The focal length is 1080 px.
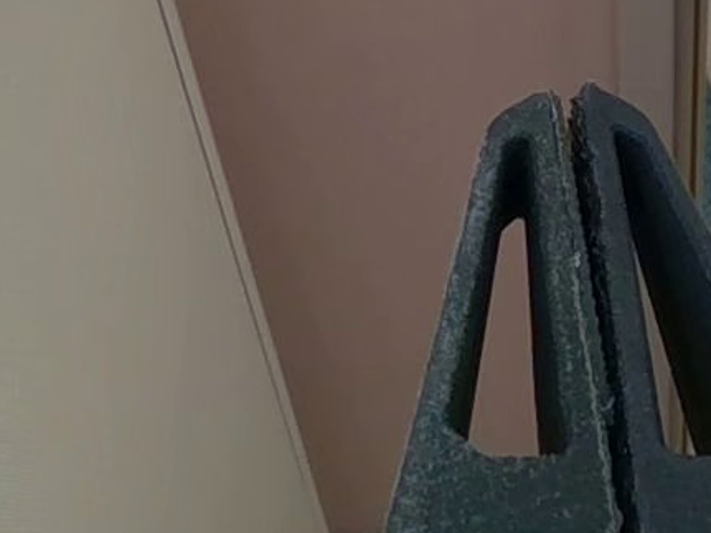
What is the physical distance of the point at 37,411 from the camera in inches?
13.95

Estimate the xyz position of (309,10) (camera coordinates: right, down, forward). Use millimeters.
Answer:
(-27, -155, 641)

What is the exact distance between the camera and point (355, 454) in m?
0.885

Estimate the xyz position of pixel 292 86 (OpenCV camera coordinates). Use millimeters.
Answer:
(-39, -114, 674)

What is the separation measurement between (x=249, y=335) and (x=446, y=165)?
18.3 cm

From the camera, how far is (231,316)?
58.2cm

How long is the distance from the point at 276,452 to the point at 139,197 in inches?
9.40

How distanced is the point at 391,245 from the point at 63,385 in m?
0.397

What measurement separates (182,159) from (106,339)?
0.133 meters

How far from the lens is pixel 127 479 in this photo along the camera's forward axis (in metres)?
0.424

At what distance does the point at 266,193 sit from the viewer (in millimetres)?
726

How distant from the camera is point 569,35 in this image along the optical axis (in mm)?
642

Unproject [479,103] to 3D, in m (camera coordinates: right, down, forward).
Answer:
(0.079, -0.105, 0.673)

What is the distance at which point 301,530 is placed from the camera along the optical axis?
2.271 ft

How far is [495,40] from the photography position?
0.648 m

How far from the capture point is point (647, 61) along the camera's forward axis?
0.639 metres
